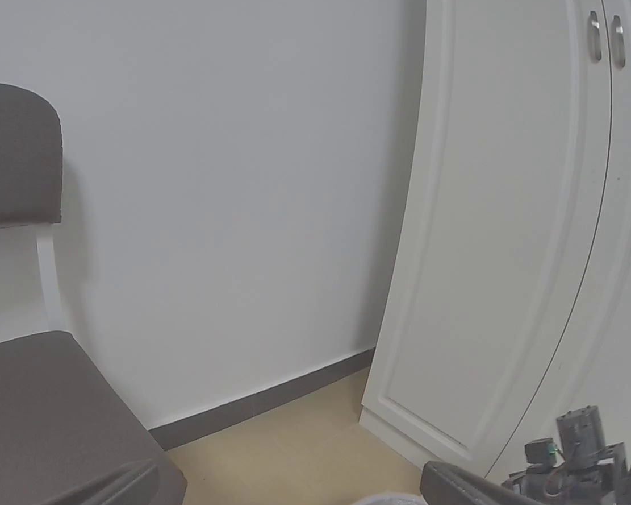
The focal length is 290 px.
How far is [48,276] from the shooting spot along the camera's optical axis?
0.33 m

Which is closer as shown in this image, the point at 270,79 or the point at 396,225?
the point at 270,79

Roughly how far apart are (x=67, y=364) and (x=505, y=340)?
0.73 metres

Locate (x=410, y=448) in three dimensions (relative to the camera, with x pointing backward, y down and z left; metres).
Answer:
(-0.675, 0.521, -0.276)

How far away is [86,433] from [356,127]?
894mm

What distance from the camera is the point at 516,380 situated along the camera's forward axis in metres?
0.49

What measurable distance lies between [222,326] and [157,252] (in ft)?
0.78

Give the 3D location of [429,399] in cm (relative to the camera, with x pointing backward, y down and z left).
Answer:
(-64.0, 34.6, -28.8)

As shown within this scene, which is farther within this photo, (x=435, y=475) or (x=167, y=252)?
(x=167, y=252)

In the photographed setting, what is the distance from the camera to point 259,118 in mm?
630

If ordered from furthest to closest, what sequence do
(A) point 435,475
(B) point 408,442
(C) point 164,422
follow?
(B) point 408,442 → (C) point 164,422 → (A) point 435,475

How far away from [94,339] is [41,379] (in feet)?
0.90

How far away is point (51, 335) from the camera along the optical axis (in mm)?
308

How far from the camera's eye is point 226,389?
69.7 centimetres

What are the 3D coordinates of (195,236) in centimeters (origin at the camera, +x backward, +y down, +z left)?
(-58.0, -3.9, 24.4)

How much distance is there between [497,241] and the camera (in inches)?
21.44

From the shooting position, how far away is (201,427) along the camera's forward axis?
64.8cm

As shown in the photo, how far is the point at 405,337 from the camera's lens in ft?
2.29

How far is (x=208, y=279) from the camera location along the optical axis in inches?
24.30

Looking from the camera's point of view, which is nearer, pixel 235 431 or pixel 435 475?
pixel 435 475

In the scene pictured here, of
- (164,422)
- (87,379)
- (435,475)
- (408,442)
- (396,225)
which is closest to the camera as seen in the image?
(435,475)

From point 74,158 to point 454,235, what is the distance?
2.389 ft

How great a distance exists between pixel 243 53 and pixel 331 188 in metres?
0.40
